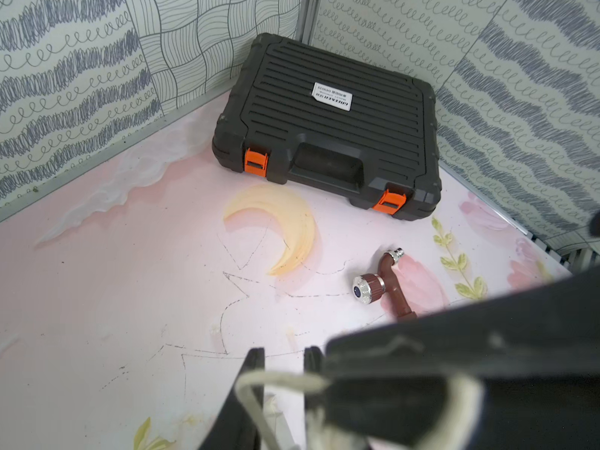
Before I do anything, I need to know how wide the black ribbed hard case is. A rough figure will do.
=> about 36 cm
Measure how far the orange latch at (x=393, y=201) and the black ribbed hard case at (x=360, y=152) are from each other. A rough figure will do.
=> about 9 cm
